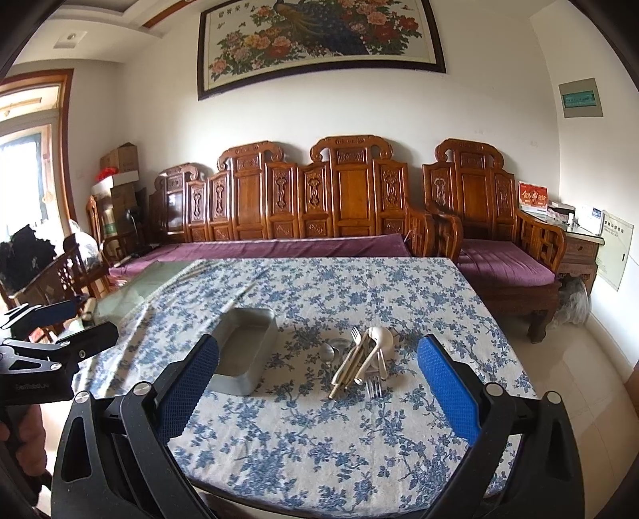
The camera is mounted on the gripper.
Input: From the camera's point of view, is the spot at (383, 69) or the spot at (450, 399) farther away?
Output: the spot at (383, 69)
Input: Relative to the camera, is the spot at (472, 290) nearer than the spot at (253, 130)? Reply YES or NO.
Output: YES
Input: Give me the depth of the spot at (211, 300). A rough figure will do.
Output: 690 mm
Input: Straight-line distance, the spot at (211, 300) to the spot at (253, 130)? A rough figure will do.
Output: 1327 mm
